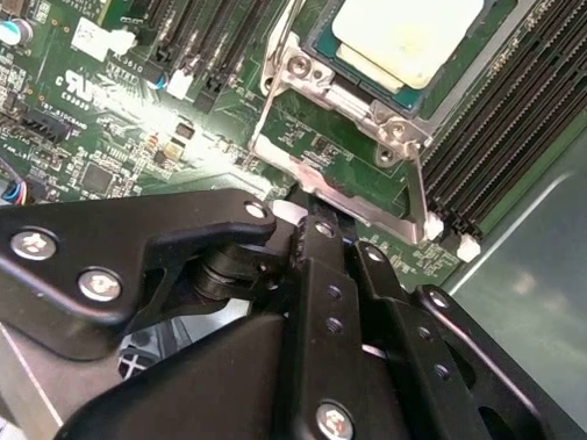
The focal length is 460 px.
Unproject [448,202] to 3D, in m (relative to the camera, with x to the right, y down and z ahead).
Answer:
(0.067, -0.008, 0.202)

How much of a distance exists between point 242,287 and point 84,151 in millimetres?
121

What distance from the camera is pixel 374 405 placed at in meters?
0.08

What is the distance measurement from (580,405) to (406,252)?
95 millimetres

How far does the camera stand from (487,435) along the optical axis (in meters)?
0.07

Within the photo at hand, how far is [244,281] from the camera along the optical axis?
0.11m

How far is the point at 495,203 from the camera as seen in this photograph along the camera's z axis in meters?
0.20

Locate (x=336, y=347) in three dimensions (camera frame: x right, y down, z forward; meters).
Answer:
(0.007, 0.021, 0.077)

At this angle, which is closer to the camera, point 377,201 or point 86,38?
point 86,38

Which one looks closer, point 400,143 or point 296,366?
point 296,366

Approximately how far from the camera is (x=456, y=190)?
20.1 centimetres

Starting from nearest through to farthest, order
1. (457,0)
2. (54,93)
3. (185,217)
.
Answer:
(185,217) < (457,0) < (54,93)

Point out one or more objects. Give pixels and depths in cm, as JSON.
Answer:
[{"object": "cpu cover", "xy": [352, 204], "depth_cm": 15.6}]

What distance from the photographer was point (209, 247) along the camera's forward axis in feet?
0.35

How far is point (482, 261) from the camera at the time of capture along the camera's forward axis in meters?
0.21

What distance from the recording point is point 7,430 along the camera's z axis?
0.494ft

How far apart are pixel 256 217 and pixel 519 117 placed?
5.14 inches

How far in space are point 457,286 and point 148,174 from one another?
15.0cm
